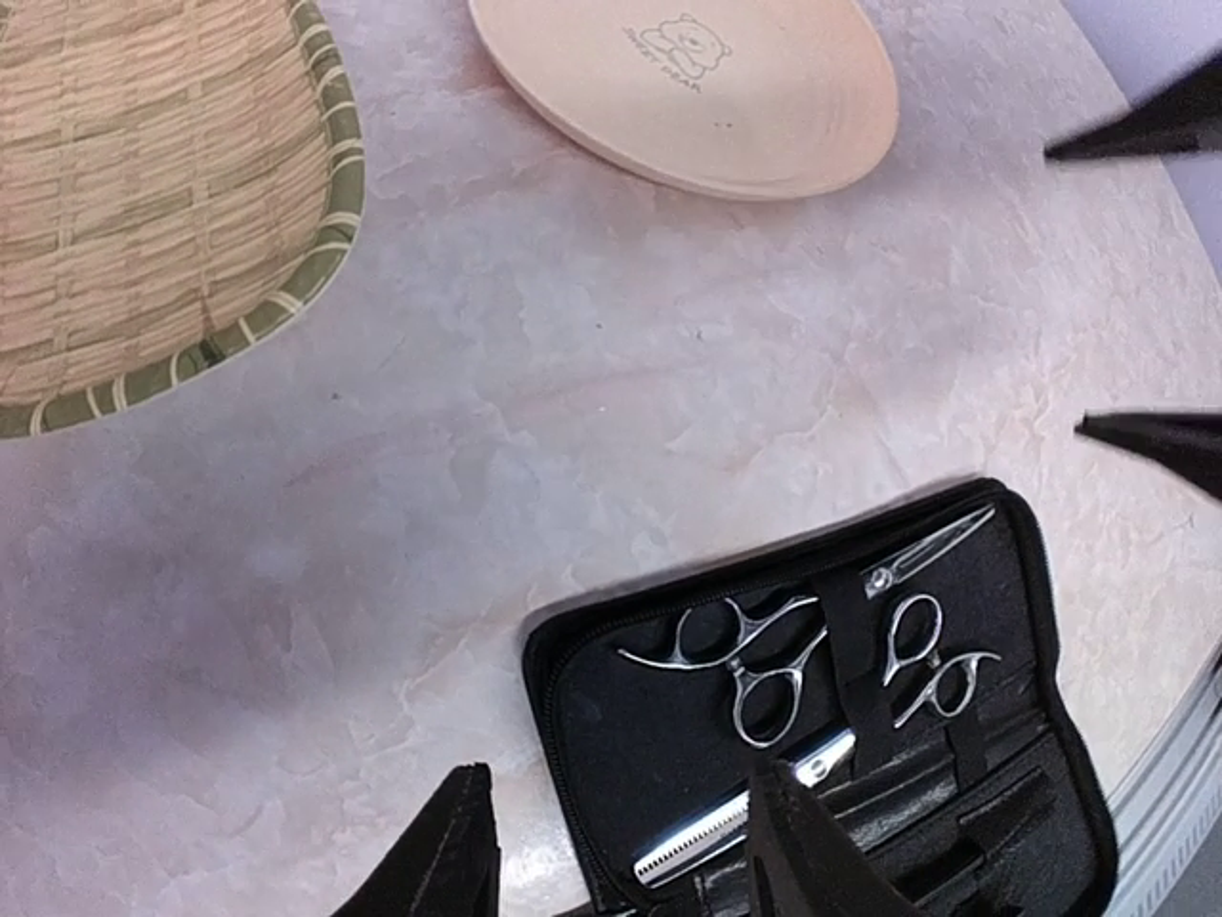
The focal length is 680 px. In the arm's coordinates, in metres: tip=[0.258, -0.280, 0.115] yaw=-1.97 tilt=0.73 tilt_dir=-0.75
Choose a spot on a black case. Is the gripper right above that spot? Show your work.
Black case: pixel (978, 810)
Going straight down, the gripper lands at: (514, 702)
Error right in the image ≈ 0.180 m
Error up in the image ≈ -0.064 m
Image right, in the arm's axes = (cos(yaw), sin(yaw)) = (cos(-1.97), sin(-1.97)) = (-0.389, -0.921)
Image up, in the arm's axes = (-sin(yaw), cos(yaw)) = (0.921, -0.389)
Move = error right · image right + error up · image up = 0.180 · (-0.389, -0.921) + (-0.064) · (0.921, -0.389) = (-0.129, -0.141) m
Goal = tip + move = (0.258, -0.280) + (-0.129, -0.141) = (0.129, -0.421) m
Length of the move = √((-0.129)² + (-0.141)²) = 0.191 m
Lined up (within 0.02 m)? 0.191 ≥ 0.02, so no
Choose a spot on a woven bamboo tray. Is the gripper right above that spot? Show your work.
Woven bamboo tray: pixel (184, 157)
Going straight down, the gripper lands at: (514, 702)
Error right in the image ≈ -0.126 m
Error up in the image ≈ 0.175 m
Image right, in the arm's axes = (cos(yaw), sin(yaw)) = (cos(-1.97), sin(-1.97)) = (-0.389, -0.921)
Image up, in the arm's axes = (-sin(yaw), cos(yaw)) = (0.921, -0.389)
Move = error right · image right + error up · image up = -0.126 · (-0.389, -0.921) + 0.175 · (0.921, -0.389) = (0.210, 0.048) m
Goal = tip + move = (0.258, -0.280) + (0.210, 0.048) = (0.468, -0.232) m
Length of the move = √(0.210² + 0.048²) = 0.215 m
Lined up (within 0.02 m)? 0.215 ≥ 0.02, so no
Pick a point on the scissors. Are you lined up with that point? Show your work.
Scissors: pixel (927, 648)
Going straight down, the gripper lands at: (514, 702)
Error right in the image ≈ 0.151 m
Error up in the image ≈ 0.007 m
Image right, in the arm's axes = (cos(yaw), sin(yaw)) = (cos(-1.97), sin(-1.97)) = (-0.389, -0.921)
Image up, in the arm's axes = (-sin(yaw), cos(yaw)) = (0.921, -0.389)
Move = error right · image right + error up · image up = 0.151 · (-0.389, -0.921) + 0.007 · (0.921, -0.389) = (-0.052, -0.142) m
Goal = tip + move = (0.258, -0.280) + (-0.052, -0.142) = (0.206, -0.422) m
Length of the move = √((-0.052)² + (-0.142)²) = 0.151 m
Lined up (within 0.02 m)? 0.151 ≥ 0.02, so no
